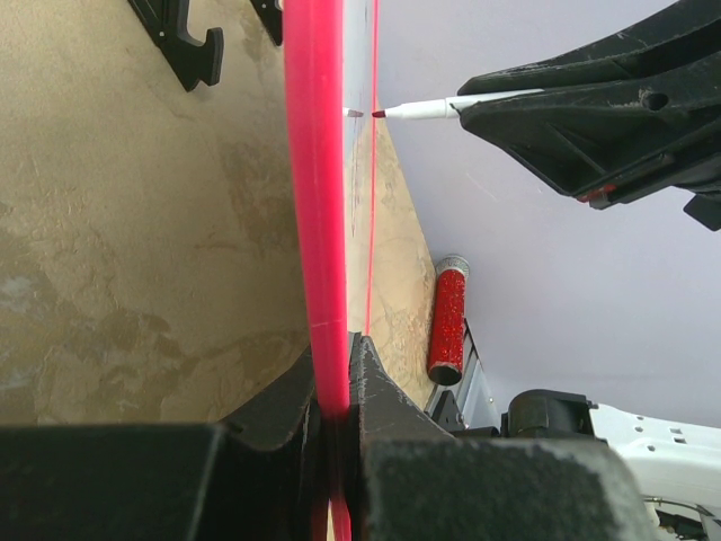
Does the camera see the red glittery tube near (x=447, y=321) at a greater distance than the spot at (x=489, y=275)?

no

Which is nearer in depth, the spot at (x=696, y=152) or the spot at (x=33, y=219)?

spot at (x=33, y=219)

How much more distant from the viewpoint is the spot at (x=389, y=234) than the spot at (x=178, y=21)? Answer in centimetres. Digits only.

28.0

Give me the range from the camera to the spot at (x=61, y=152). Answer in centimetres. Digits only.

18.5

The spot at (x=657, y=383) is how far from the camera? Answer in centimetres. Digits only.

64.8

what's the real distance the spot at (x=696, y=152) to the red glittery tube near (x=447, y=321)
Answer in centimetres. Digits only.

38.4

